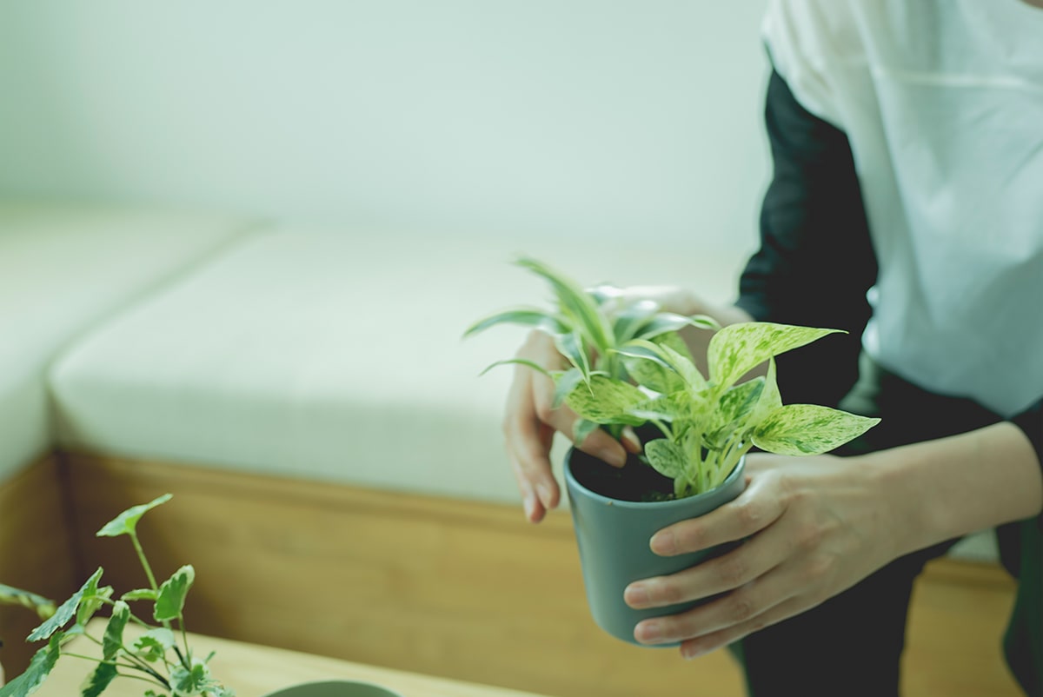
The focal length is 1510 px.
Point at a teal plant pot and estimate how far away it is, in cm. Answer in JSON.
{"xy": [631, 534], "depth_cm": 97.6}
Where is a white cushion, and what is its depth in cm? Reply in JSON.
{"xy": [334, 359], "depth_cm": 166.5}
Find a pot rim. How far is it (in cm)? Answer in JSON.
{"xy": [647, 503], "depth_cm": 96.0}
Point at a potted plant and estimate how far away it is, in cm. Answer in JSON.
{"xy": [667, 425], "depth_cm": 102.1}
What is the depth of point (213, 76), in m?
2.283
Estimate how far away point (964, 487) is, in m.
1.148
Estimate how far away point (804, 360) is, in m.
1.354
